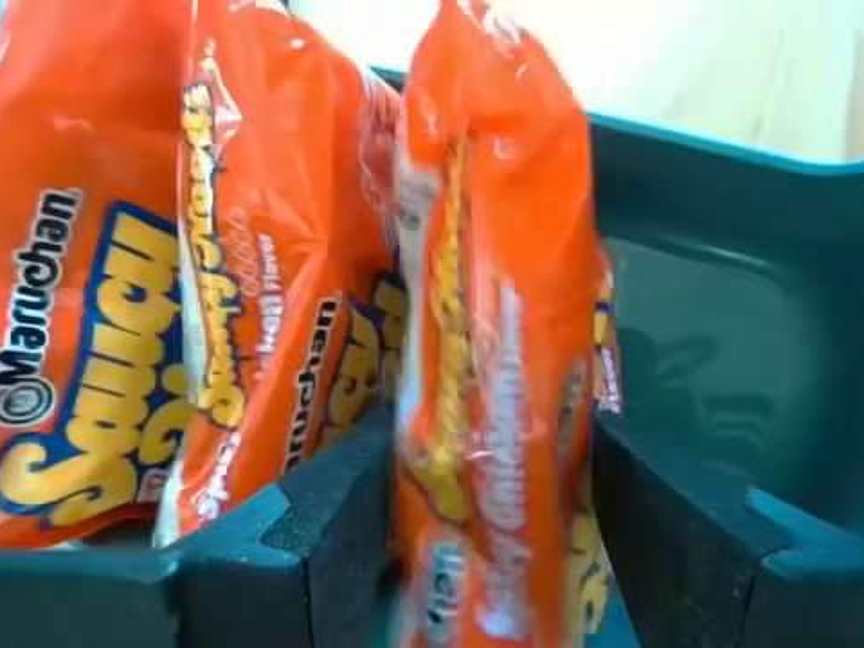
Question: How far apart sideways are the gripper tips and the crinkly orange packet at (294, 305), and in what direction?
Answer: Estimate: 1.3 inches left.

